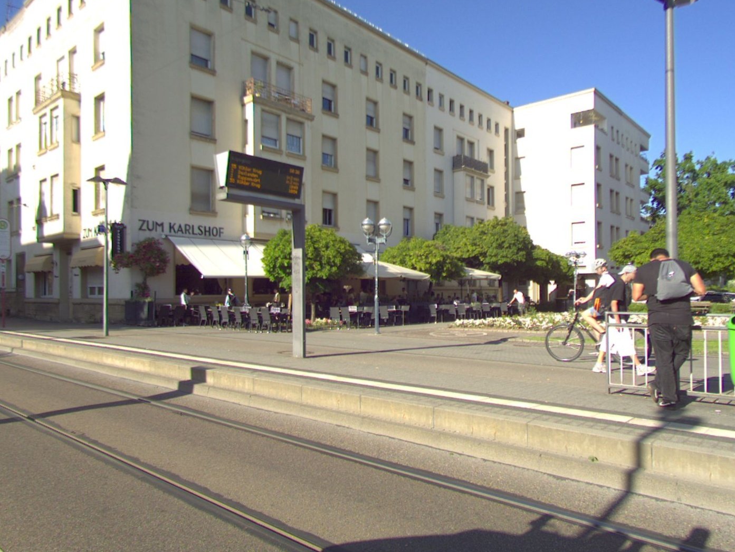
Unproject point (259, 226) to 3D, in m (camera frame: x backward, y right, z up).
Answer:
(-26.79, -5.47, 2.44)

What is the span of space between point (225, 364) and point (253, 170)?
323 cm

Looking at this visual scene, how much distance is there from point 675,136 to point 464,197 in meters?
36.9

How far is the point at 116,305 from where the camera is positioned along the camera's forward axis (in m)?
23.3

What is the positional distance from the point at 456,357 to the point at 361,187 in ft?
80.8

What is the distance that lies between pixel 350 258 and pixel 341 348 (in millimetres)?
9649

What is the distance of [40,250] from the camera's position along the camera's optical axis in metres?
30.3

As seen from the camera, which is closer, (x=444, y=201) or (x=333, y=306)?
(x=333, y=306)

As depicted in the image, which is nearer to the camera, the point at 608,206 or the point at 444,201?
the point at 444,201

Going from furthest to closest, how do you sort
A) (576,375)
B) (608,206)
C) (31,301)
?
(608,206), (31,301), (576,375)

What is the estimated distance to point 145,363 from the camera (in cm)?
922

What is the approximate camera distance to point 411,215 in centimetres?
3821

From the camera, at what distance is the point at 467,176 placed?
42410mm

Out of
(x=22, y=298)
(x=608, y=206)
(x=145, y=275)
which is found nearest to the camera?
(x=145, y=275)

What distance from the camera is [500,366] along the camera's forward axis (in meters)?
8.96

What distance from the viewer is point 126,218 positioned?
23001mm

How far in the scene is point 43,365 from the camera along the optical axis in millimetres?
11442

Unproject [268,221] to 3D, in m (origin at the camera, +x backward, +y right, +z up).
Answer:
(-27.21, -5.08, 2.71)

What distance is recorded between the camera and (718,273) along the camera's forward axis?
3082 centimetres

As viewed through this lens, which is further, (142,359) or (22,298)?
(22,298)

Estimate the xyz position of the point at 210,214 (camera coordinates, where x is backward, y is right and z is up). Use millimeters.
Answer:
(-25610, -7568, 2865)

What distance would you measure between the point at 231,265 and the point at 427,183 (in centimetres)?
2006

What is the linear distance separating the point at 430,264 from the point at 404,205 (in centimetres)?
1026
